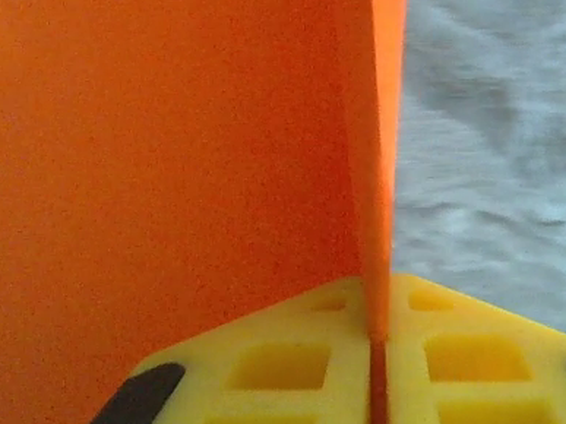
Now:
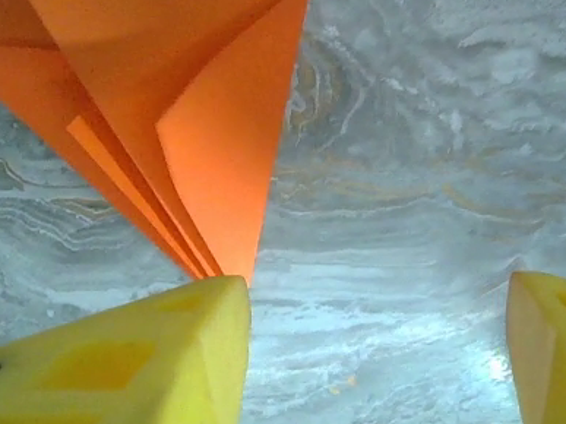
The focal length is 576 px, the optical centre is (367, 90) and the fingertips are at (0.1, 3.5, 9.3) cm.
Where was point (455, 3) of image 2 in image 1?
[419, 175]
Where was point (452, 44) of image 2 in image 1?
[419, 207]
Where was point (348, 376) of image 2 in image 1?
out of view
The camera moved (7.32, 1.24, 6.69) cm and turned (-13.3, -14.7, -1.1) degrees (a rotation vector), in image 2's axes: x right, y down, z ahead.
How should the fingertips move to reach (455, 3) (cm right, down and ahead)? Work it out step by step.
Match in image 1: (419, 175)
Lens distortion: small
Without the rotation = (419, 175) rotated by (13.3, 14.7, 1.1) degrees = (574, 43)
Disparity in x = 574 - 455 = 119 px
Pixels from centre = 574 - 367 = 207 px
Depth = (focal length · move right - pixels from centre · move ahead) / disparity = (576 · 7.32 - 207 · 6.69) / 119 = (4216.32 - 1384.83) / 119 = 2831.49 / 119 = 23.8 cm
Right of the camera = (x - centre x) · depth / focal length = (455 - 367) · 23.8 / 576 = 3.6 cm
Down from the camera = (y - centre y) · depth / focal length = (3 - 90) · 23.8 / 576 = -3.6 cm
From the fingertips = (right, down, depth) - fingertips = (3.6, -3.6, 23.8) - (0.1, 3.5, 9.3) = (3.5, -7.1, 14.5) cm
Is that point where the fingertips would close? no
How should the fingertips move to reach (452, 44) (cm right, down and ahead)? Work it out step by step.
Match in image 1: (419, 207)
Lens distortion: small
Without the rotation = (419, 207) rotated by (13.3, 14.7, 1.1) degrees = (572, 76)
Disparity in x = 572 - 452 = 120 px
Pixels from centre = 572 - 367 = 205 px
Depth = (focal length · move right - pixels from centre · move ahead) / disparity = (576 · 7.32 - 205 · 6.69) / 120 = (4216.32 - 1371.45) / 120 = 2844.87 / 120 = 23.7 cm
Right of the camera = (x - centre x) · depth / focal length = (452 - 367) · 23.7 / 576 = 3.5 cm
Down from the camera = (y - centre y) · depth / focal length = (44 - 90) · 23.7 / 576 = -1.9 cm
From the fingertips = (right, down, depth) - fingertips = (3.5, -1.9, 23.7) - (0.1, 3.5, 9.3) = (3.4, -5.4, 14.4) cm
Is that point where the fingertips would close? no
